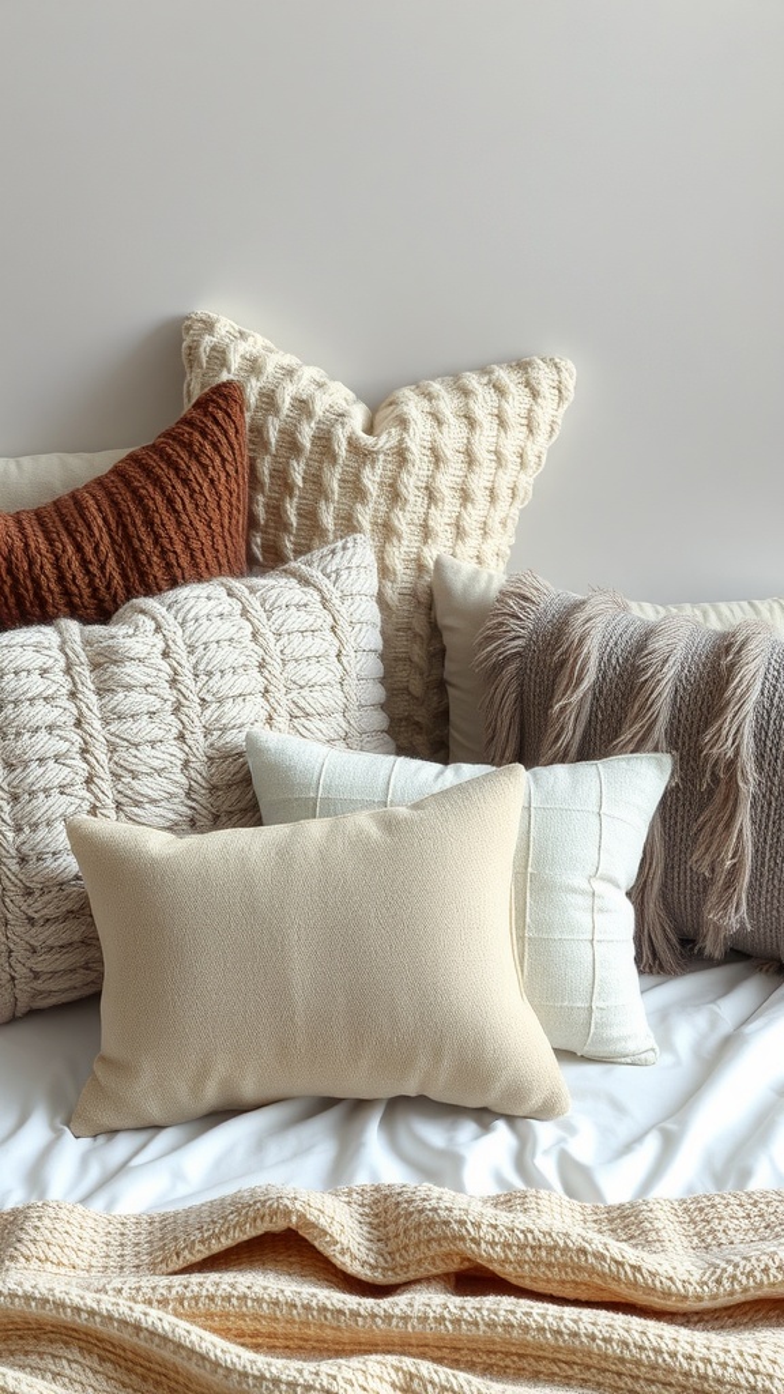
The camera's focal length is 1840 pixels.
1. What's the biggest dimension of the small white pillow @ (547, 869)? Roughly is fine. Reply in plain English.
Best guess, 0.6 m.
